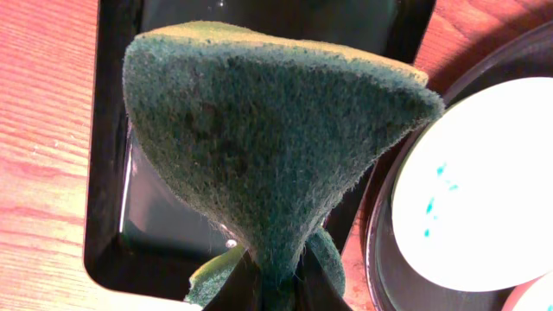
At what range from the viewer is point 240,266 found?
0.07m

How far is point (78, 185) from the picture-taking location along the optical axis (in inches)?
9.03

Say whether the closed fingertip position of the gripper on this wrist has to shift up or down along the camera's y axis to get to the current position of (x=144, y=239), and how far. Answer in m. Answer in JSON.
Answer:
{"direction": "down", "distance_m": 0.039}

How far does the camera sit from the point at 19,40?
195 millimetres

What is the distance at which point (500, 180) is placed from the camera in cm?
24.1

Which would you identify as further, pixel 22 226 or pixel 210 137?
pixel 22 226

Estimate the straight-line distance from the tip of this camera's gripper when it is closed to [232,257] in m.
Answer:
0.02

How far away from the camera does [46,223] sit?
0.781ft

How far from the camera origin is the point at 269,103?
0.06m

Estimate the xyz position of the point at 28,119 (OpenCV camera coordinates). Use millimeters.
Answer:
(-190, -28, 212)

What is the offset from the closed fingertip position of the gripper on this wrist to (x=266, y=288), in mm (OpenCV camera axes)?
(-2, 3, -18)

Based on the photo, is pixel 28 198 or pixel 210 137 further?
pixel 28 198

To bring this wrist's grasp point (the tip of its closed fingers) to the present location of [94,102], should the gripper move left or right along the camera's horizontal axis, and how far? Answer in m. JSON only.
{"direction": "left", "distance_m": 0.110}

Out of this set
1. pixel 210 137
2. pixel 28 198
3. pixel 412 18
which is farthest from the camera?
pixel 28 198

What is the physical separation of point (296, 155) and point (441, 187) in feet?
0.73

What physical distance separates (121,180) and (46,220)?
8.4cm

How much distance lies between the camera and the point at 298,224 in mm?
72

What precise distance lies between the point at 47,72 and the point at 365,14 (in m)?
0.23

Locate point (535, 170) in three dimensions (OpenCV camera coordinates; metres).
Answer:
(0.221, 0.013, 0.239)

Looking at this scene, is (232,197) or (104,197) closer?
(232,197)

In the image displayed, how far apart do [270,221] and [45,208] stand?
0.840 ft

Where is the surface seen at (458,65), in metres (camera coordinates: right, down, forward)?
(0.140, -0.071, 0.216)

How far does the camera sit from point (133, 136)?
215 mm

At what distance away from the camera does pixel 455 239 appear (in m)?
0.26

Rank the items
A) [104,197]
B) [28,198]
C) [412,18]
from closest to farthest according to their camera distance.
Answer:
[412,18] < [104,197] < [28,198]

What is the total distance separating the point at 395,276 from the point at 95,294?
28.5cm

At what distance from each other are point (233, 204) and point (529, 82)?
0.25m
